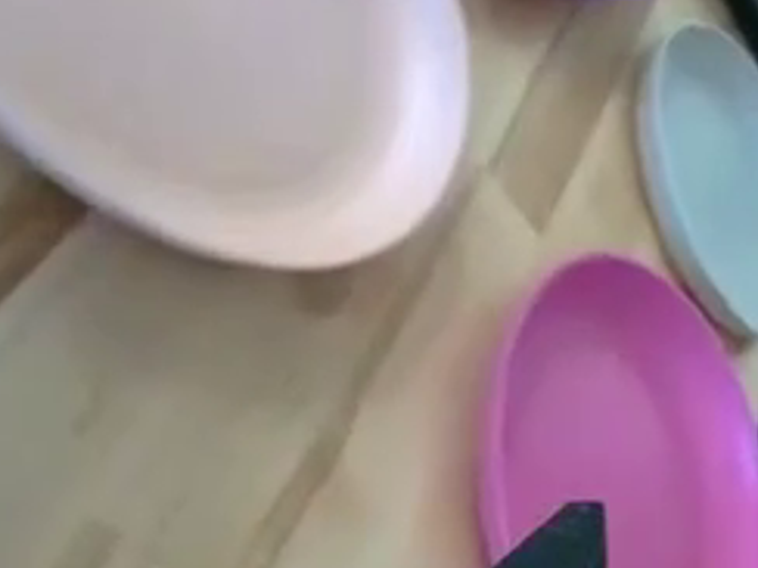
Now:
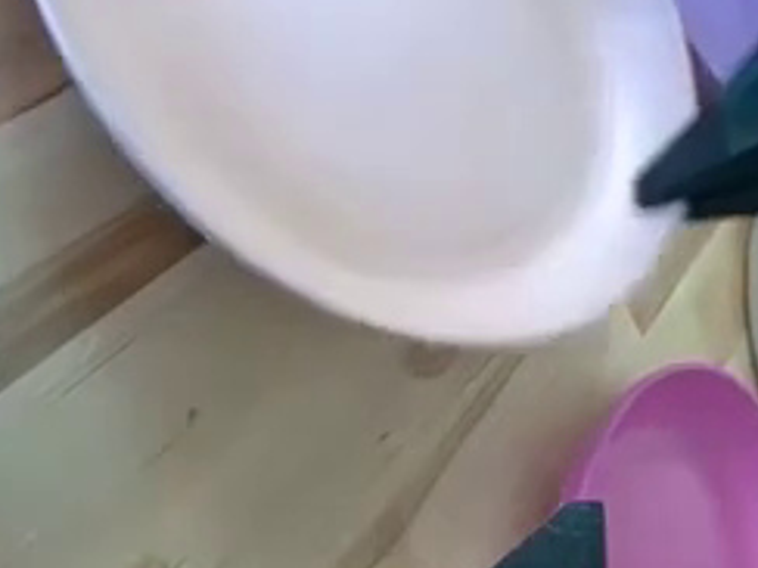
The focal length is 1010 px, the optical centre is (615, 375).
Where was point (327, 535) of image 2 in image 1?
[262, 475]
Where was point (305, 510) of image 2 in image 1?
[235, 455]
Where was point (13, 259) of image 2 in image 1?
out of view
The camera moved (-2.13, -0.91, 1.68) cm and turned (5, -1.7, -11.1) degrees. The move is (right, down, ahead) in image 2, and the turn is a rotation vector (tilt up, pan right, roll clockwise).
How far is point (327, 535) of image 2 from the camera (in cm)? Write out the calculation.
Match in image 1: (262, 475)
Lens distortion: small
Without the rotation = (262, 475) rotated by (-5, 1.7, 11.1) degrees = (271, 496)
Disparity in x = 271 - 327 = -56 px
Pixels from centre = 271 - 615 = -344 px
Depth = (focal length * move right - pixels from centre * move ahead) / disparity = (1010 * (-2.13) - (-344) * 1.68) / (-56) = (-2151.3 - (-577.92)) / (-56) = -1573.38 / (-56) = 28.1 cm
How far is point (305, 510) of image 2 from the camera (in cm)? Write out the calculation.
Match in image 1: (235, 455)
Lens distortion: small
Without the rotation = (235, 455) rotated by (-5, 1.7, 11.1) degrees = (249, 471)
Disparity in x = 249 - 305 = -56 px
Pixels from centre = 249 - 615 = -366 px
Depth = (focal length * move right - pixels from centre * move ahead) / disparity = (1010 * (-2.13) - (-366) * 1.68) / (-56) = (-2151.3 - (-614.88)) / (-56) = -1536.42 / (-56) = 27.4 cm
